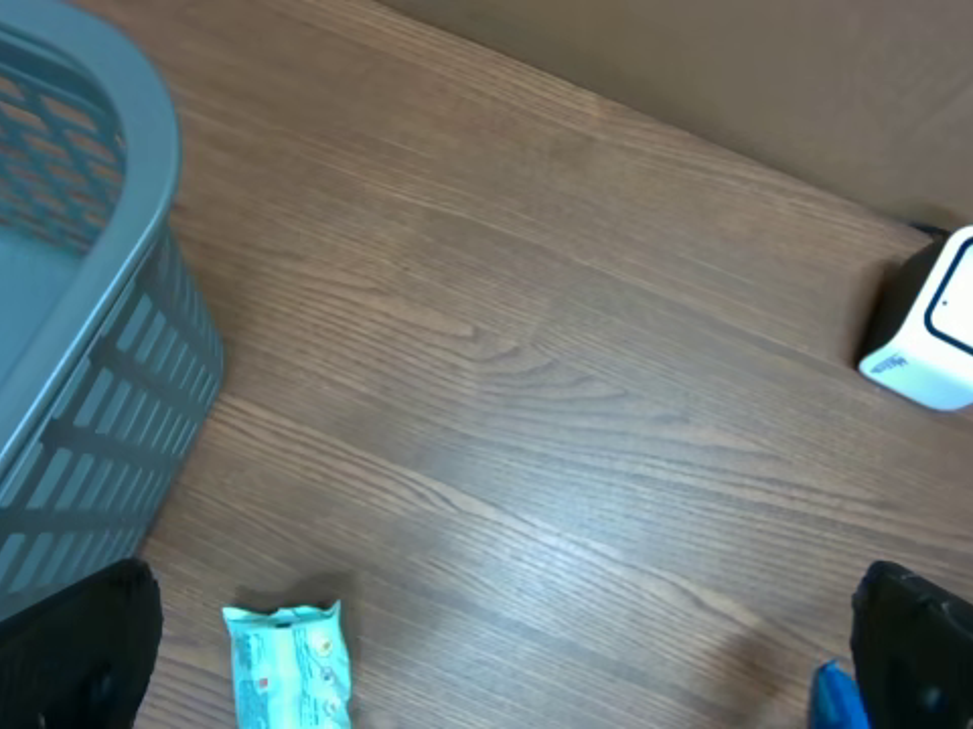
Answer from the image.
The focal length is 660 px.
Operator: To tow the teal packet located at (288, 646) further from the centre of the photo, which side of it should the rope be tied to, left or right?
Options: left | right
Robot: left
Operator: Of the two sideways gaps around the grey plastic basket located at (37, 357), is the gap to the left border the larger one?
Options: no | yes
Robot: no
